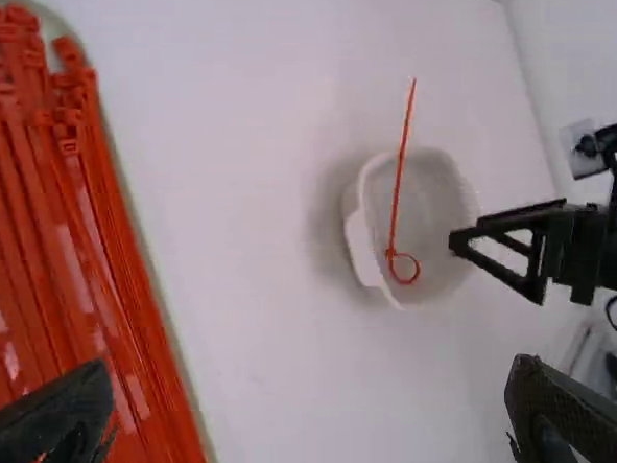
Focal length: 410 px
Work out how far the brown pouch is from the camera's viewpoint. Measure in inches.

No brown pouch in this image.

